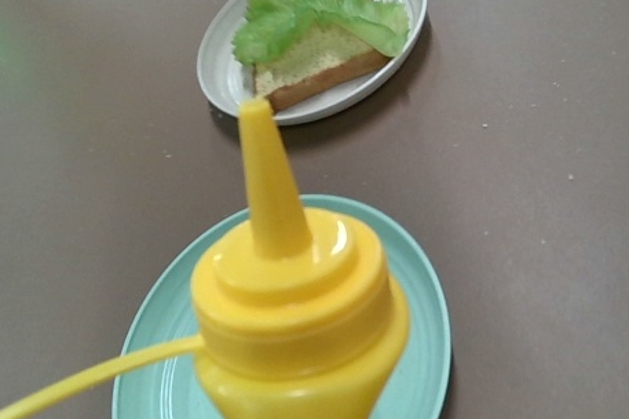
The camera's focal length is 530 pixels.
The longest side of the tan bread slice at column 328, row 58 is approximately 9.1cm.
